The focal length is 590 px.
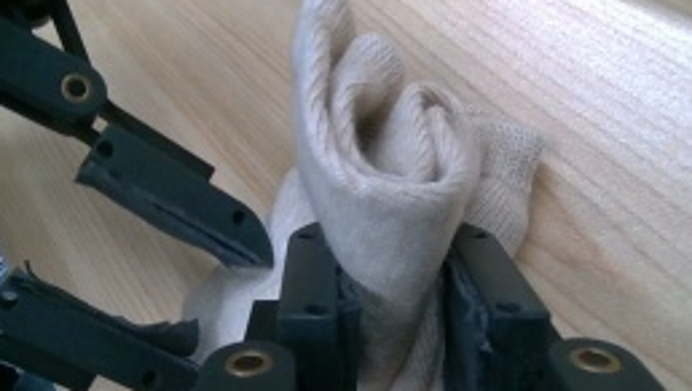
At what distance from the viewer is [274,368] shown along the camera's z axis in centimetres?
6.1

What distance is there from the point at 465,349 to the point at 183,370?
0.191ft

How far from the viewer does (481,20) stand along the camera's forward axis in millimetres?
138

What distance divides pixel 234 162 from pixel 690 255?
0.110 m

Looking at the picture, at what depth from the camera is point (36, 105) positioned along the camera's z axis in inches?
4.06

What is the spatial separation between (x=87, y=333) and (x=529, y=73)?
103mm

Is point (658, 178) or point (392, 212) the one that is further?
point (658, 178)

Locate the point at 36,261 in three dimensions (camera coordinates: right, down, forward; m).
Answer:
(-0.102, 0.022, 0.189)

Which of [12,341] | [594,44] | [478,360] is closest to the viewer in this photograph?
[478,360]

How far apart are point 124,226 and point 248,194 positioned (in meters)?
0.046

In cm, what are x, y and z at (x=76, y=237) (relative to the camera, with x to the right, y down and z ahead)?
(-8.6, 1.3, 18.3)

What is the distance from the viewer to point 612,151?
11.2cm

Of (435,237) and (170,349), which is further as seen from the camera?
(170,349)

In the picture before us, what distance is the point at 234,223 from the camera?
10.8 centimetres

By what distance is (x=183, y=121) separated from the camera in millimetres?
178

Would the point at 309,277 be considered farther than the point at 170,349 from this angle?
No

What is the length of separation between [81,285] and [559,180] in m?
0.138

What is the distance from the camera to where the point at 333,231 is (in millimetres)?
84

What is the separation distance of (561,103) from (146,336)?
0.312 ft

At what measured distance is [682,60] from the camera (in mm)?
113

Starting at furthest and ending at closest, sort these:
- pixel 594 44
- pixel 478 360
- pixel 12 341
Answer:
1. pixel 594 44
2. pixel 12 341
3. pixel 478 360

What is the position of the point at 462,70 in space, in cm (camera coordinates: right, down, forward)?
(2.7, -2.8, 13.6)

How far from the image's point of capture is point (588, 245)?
10.8 centimetres
